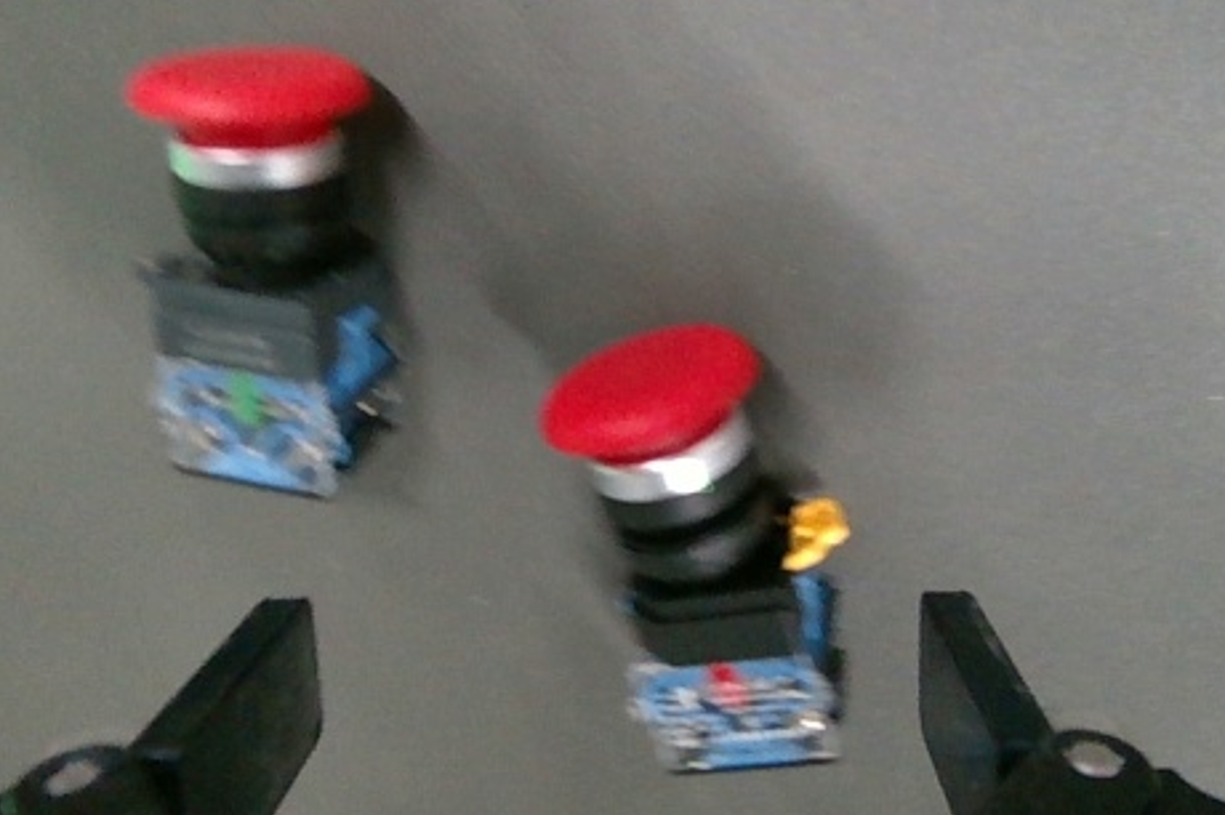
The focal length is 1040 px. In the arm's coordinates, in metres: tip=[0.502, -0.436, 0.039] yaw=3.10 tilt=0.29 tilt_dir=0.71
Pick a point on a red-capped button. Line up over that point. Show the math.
Red-capped button: at (659, 392)
Spot straight below the gripper: (651, 595)
Offset right in the image ≈ 0.003 m
Offset up in the image ≈ 0.040 m
Image right, in the arm's axes = (cos(yaw), sin(yaw)) = (cos(3.10), sin(3.10)) = (-0.999, 0.042)
Image up, in the arm's axes = (-sin(yaw), cos(yaw)) = (-0.042, -0.999)
Move = offset right · image right + offset up · image up = 0.003 · (-0.999, 0.042) + 0.040 · (-0.042, -0.999) = (-0.005, -0.040) m
Goal = tip + move = (0.502, -0.436) + (-0.005, -0.040) = (0.497, -0.476) m
Distance to move = √((-0.005)² + (-0.040)²) = 0.040 m
Lined up before the move (within 0.02 m)? 0.040 ≥ 0.02, so no
